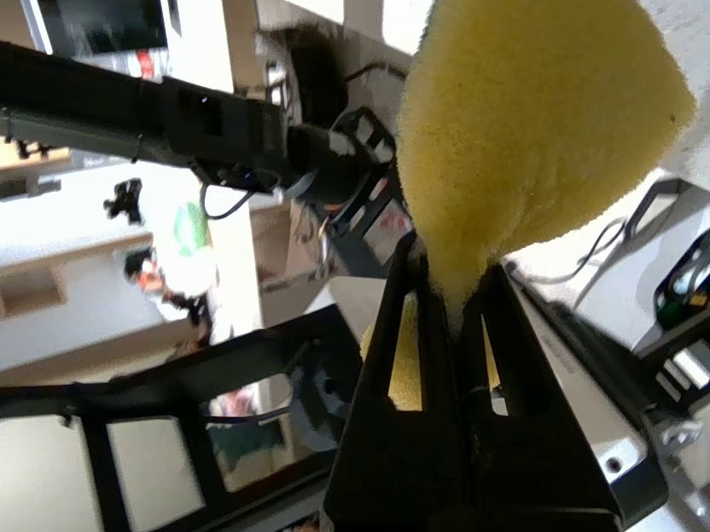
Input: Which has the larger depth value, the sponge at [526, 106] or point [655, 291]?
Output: Point [655, 291].
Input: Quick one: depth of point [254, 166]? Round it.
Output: 52cm.
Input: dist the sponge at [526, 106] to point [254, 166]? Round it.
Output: 45cm.
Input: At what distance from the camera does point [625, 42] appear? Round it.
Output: 9cm.
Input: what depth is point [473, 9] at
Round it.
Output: 9cm.
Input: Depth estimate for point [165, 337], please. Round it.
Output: 327cm.
